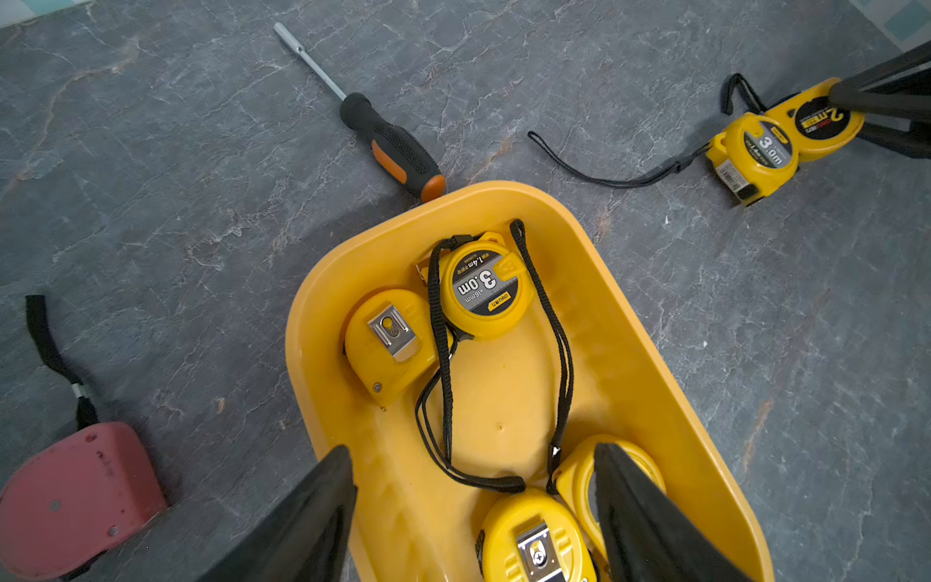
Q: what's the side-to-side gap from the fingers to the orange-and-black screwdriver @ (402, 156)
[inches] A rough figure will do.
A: Best guess: 2 in left.
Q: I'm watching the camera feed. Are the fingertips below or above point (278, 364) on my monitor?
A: The fingertips appear below point (278, 364) in the photo.
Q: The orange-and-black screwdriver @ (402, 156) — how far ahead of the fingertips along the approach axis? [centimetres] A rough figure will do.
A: Approximately 17 cm.
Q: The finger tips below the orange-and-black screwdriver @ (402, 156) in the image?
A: Yes.
